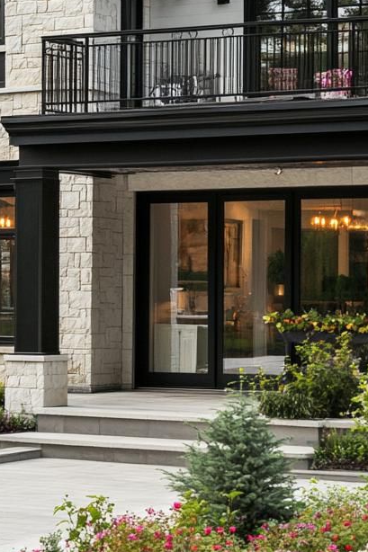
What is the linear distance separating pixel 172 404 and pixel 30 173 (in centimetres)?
314

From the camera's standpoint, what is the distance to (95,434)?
16.4 m

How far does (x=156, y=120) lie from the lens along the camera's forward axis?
16.6 m

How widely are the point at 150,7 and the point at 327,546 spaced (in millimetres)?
12795

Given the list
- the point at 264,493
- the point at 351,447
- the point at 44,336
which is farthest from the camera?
the point at 44,336

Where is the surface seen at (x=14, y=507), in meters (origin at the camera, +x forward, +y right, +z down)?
(12.18, -1.36, 1.86)

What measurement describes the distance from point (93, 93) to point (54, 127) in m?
1.37

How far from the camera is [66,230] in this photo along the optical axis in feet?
62.3

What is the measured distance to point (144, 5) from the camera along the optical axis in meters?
19.5

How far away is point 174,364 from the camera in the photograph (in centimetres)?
1967

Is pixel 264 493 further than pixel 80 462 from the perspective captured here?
No

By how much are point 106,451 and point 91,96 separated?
4865 millimetres

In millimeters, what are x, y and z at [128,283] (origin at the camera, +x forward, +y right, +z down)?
(19535, -725, 99)

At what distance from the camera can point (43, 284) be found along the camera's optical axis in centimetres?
1721

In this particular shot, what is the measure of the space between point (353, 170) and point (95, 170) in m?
3.13

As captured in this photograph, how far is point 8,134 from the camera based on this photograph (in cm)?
1801

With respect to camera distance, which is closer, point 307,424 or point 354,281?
point 307,424

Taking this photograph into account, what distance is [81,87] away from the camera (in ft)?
60.4

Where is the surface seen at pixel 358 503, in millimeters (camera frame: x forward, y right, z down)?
(8572, 970, 1262)

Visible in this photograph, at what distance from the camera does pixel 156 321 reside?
19722mm

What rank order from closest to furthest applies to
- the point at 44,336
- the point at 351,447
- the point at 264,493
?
the point at 264,493 < the point at 351,447 < the point at 44,336

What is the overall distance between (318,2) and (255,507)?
11251mm

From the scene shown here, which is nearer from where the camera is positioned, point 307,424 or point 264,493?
point 264,493
